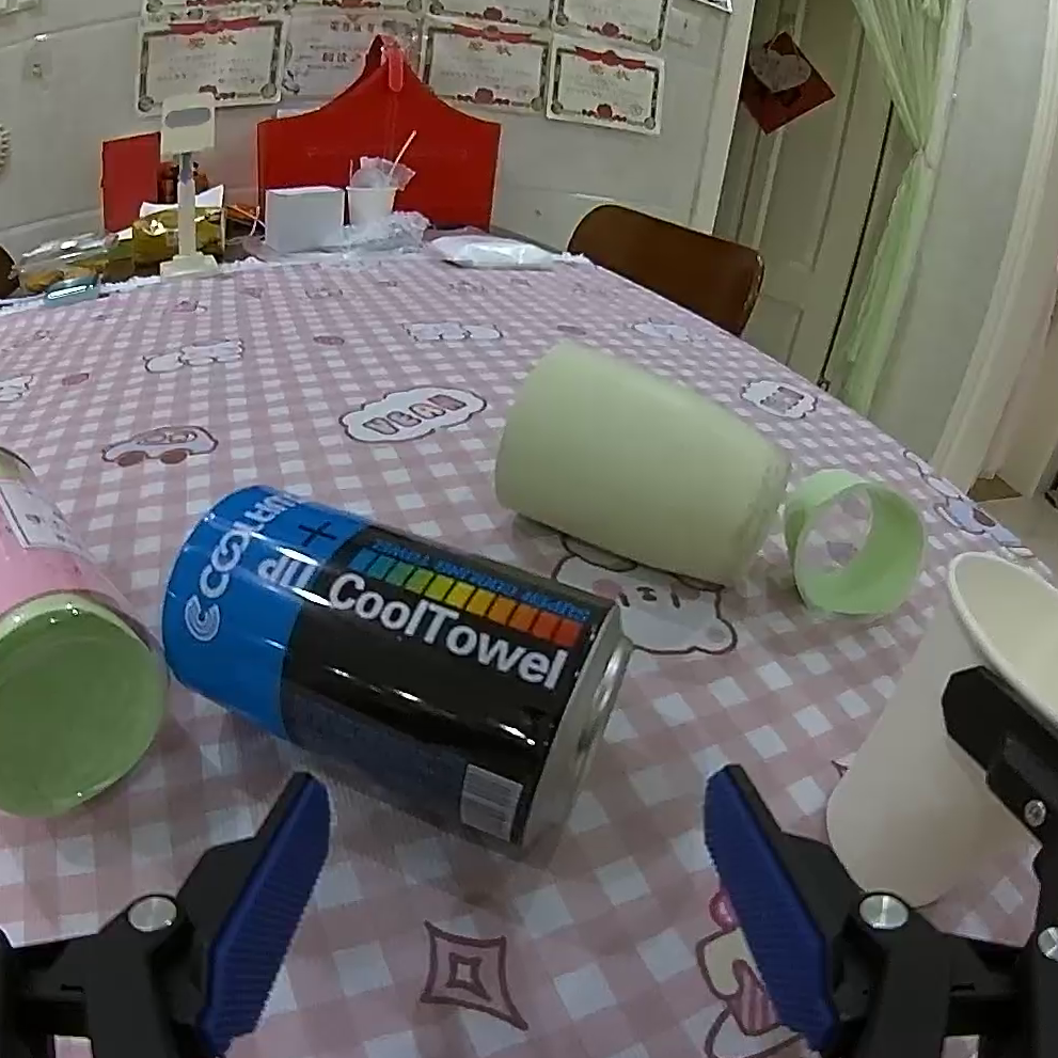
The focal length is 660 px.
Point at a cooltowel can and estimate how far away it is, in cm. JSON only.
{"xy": [463, 679], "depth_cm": 13.6}
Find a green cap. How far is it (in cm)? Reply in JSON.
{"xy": [60, 689], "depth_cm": 13.3}
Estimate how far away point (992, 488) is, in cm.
240.0
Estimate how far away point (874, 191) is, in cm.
160.6
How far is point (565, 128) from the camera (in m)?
1.13
